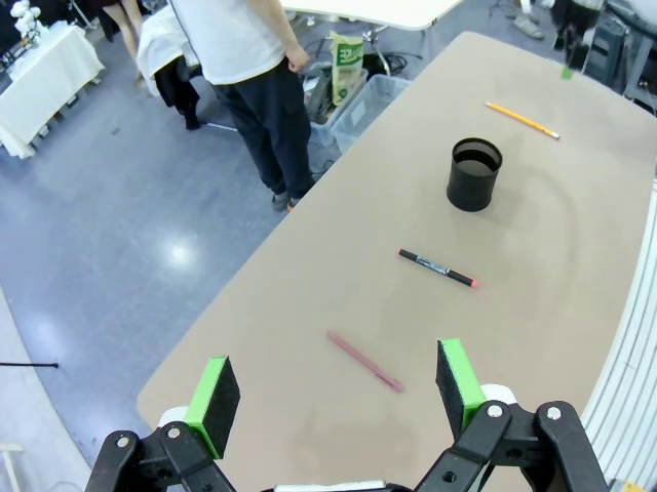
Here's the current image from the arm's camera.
The camera is separated from the surface at (324, 358) by 542 mm.
Measured point to point, the surface at (324, 358) and the surface at (119, 257) are 1821 mm apart.
From the viewpoint, the surface at (119, 257) is farther than the surface at (589, 393) by approximately 1473 mm.
Looking through the camera, the surface at (152, 187) is about 2120 mm away.
From the lens, the surface at (461, 338) is about 520 mm away.
